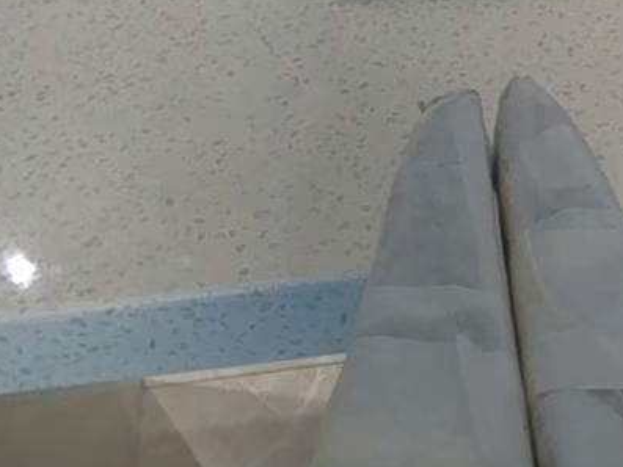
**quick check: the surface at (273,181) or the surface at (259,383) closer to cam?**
surface at (273,181)

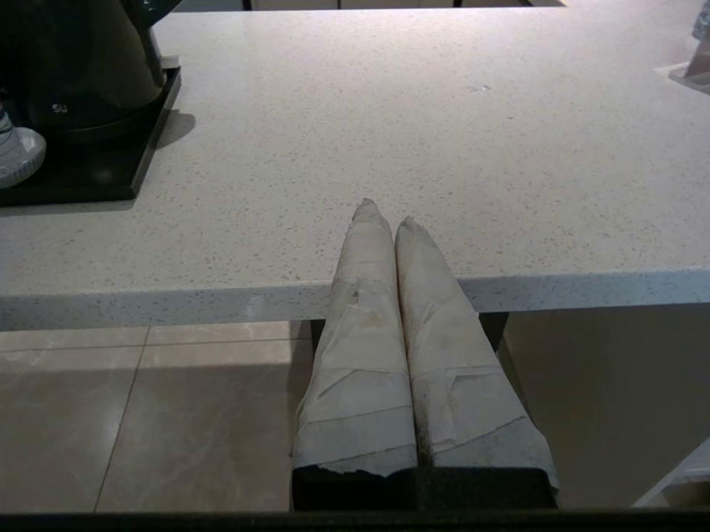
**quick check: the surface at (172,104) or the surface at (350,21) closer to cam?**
surface at (172,104)

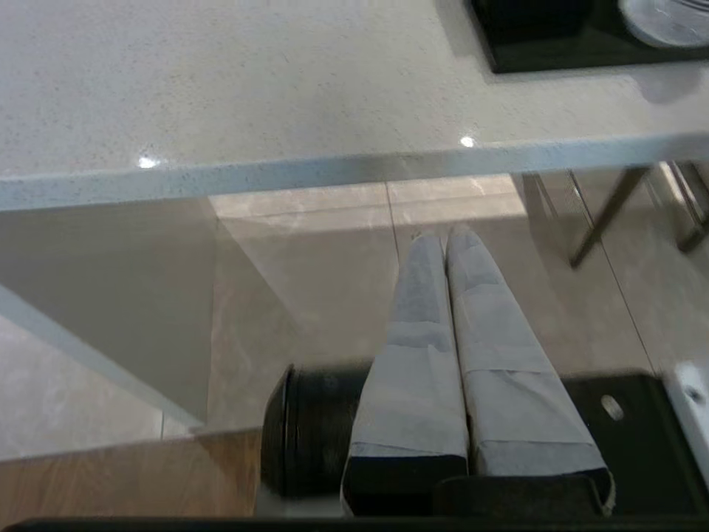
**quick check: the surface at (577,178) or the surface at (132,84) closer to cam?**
surface at (132,84)

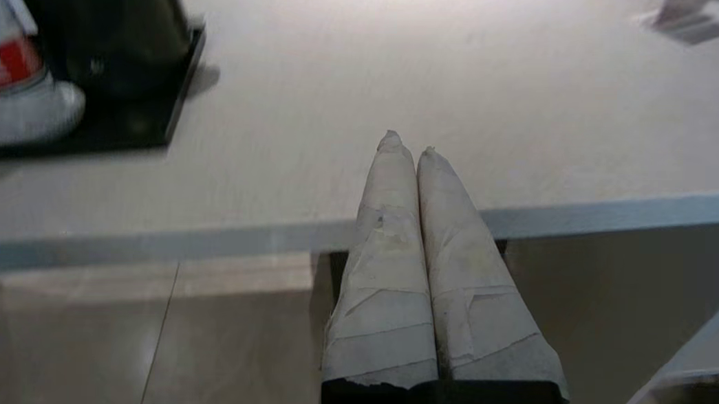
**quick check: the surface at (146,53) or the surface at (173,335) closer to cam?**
surface at (146,53)

